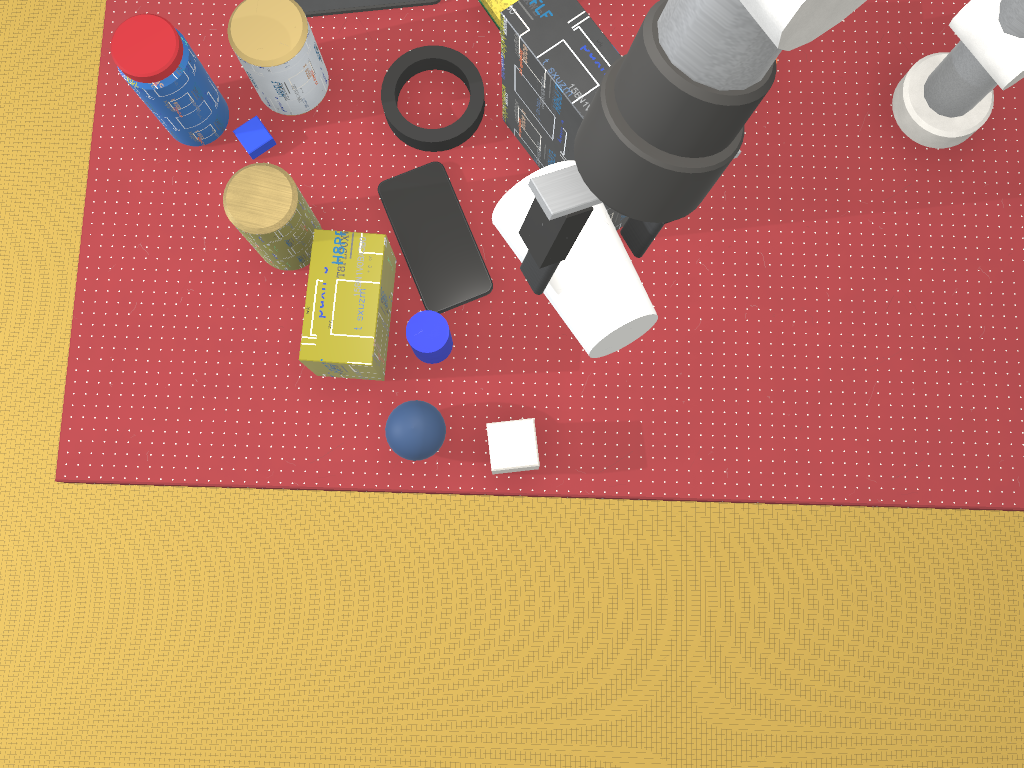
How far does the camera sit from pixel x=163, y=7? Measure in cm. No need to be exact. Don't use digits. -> one hundred centimetres
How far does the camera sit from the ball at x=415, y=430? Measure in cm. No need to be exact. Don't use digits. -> eighty-seven centimetres
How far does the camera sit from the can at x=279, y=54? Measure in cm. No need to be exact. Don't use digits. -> eighty-eight centimetres
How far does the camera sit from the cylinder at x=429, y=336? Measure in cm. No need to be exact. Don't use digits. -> eighty-nine centimetres
